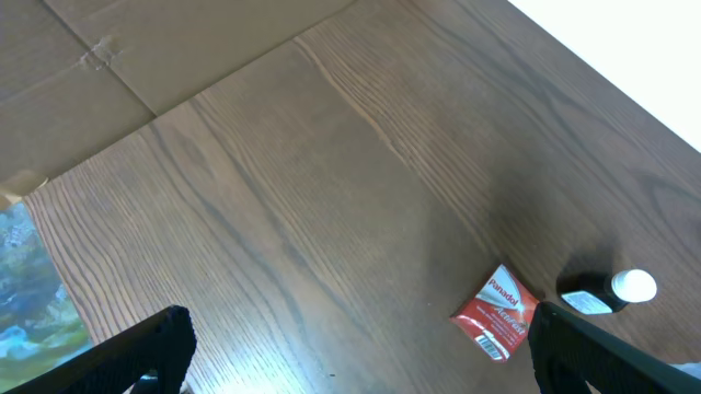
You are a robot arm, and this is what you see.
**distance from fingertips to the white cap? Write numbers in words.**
three hundred sixty-seven millimetres

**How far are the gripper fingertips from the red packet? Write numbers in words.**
three hundred fifty-seven millimetres

